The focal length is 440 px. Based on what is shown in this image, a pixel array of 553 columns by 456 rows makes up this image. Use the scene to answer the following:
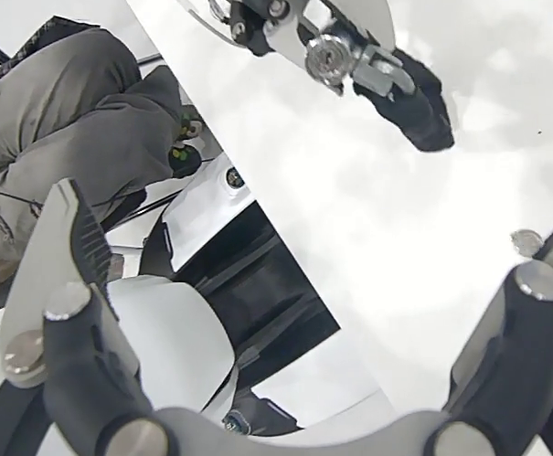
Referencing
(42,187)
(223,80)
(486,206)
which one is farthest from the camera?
(42,187)

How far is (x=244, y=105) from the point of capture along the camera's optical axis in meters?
0.542

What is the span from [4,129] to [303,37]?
916 millimetres

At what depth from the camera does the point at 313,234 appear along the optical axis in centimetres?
53.7

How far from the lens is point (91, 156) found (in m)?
0.841

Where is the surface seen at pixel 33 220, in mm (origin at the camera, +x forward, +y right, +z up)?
(919, -493, 16)

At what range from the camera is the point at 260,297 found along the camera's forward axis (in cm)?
100.5

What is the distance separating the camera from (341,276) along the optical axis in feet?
1.738

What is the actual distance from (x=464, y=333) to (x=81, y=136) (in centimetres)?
74.4

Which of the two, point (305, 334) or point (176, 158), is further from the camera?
point (176, 158)

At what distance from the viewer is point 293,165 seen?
52.7 centimetres

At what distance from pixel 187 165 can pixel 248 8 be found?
1.101 metres

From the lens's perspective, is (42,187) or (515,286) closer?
(515,286)

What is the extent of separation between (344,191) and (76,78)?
0.626 meters

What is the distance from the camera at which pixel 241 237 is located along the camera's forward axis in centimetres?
100.1

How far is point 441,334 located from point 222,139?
35.4 cm

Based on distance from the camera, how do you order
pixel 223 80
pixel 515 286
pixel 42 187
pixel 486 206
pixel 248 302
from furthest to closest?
pixel 248 302 → pixel 42 187 → pixel 223 80 → pixel 486 206 → pixel 515 286

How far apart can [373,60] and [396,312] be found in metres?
0.381

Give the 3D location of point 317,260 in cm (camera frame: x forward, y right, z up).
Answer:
(54.2, 4.5, -4.0)

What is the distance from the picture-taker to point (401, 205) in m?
0.468

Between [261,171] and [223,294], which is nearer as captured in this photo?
[261,171]

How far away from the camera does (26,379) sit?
3.52 inches

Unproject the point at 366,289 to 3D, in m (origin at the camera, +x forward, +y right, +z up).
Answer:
(0.517, 0.099, -0.071)
